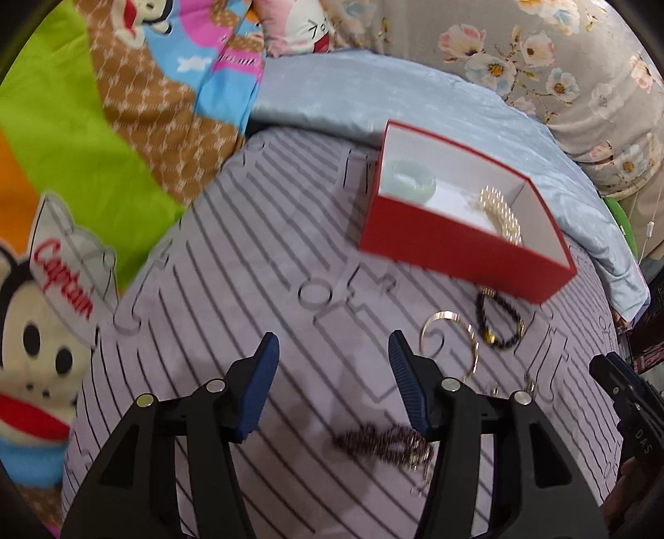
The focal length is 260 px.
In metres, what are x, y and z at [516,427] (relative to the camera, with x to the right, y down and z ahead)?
(0.053, 0.046, 0.049)

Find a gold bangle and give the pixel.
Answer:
[446, 316]

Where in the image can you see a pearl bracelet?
[500, 212]

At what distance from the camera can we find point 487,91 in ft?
2.29

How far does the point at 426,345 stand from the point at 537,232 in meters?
0.23

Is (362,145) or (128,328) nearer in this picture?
(128,328)

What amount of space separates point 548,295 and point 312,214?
27.2 centimetres

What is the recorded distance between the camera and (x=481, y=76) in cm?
69.2

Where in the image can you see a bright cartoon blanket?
[83,166]

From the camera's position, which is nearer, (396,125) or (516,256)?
(516,256)

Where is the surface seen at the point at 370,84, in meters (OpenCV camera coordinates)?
(0.087, -0.420, 0.464)

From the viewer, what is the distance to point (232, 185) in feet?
0.83

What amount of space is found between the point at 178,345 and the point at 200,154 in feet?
0.91

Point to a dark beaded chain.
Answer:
[382, 446]

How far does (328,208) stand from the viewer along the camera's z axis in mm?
252

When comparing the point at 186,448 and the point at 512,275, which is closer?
the point at 186,448

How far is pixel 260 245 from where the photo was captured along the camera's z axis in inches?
8.38

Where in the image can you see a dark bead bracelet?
(504, 343)

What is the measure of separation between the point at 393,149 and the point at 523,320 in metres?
0.27

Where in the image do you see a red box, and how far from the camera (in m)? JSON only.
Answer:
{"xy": [465, 257], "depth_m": 0.200}

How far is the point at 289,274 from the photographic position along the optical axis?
20.1 cm

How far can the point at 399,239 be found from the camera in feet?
0.67

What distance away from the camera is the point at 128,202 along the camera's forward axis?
19.8 cm
